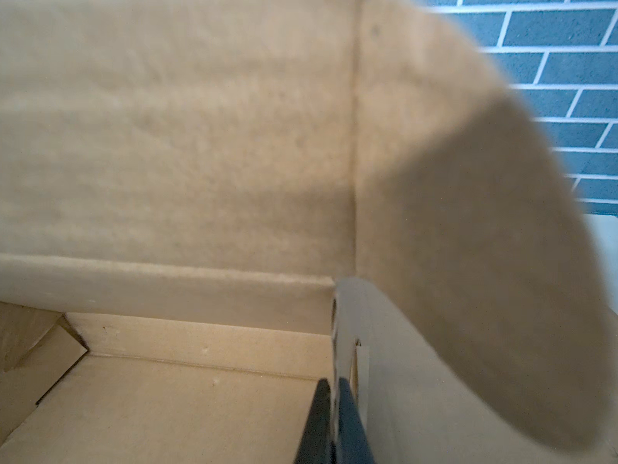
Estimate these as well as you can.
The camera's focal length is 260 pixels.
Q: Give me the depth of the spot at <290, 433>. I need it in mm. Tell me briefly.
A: The depth is 208 millimetres.
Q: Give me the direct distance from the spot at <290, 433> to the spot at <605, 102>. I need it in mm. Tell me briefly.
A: Best guess: 572 millimetres.
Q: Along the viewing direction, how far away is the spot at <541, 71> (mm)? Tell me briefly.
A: Around 354 millimetres.
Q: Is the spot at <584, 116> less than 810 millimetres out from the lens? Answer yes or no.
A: Yes
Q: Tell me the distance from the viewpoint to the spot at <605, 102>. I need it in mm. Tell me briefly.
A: That's 353 millimetres.
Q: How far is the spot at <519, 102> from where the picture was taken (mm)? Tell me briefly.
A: Estimated at 378 millimetres.
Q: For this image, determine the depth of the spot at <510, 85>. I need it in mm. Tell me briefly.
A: It's 370 millimetres away.
